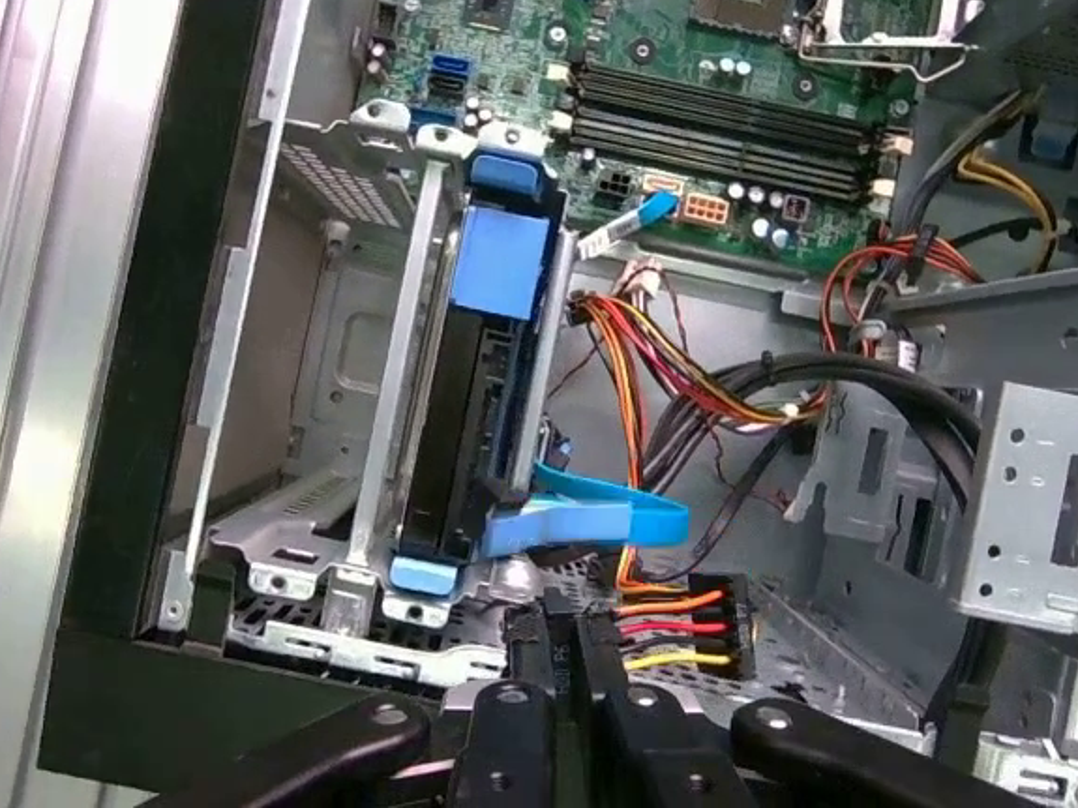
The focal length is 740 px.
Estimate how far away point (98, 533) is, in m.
0.177
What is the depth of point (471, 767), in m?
0.094
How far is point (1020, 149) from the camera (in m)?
0.349
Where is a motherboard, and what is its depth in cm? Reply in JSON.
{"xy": [627, 30], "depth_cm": 34.0}
